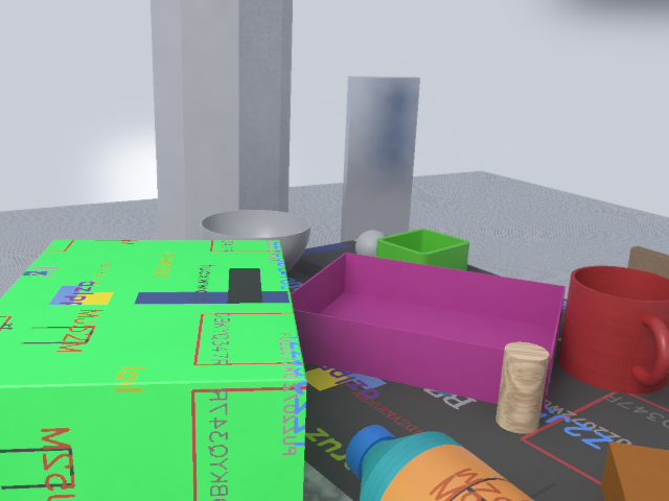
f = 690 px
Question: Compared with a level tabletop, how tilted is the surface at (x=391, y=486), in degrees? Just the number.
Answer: 52

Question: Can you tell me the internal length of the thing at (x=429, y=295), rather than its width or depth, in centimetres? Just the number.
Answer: 21.4

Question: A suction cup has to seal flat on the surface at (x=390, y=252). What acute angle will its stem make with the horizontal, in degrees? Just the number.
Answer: 1

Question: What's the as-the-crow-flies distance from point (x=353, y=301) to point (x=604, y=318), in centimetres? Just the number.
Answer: 25.2

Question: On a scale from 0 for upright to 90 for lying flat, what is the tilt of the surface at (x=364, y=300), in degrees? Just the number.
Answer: 88

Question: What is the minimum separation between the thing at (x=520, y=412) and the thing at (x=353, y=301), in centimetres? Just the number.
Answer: 0.6

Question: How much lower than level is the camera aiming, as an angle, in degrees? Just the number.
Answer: 17

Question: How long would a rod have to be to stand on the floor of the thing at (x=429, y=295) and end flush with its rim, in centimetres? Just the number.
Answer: 4.2

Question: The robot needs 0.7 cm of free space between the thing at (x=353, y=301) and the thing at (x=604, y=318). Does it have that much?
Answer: No

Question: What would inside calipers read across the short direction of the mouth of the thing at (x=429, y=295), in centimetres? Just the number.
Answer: 16.4

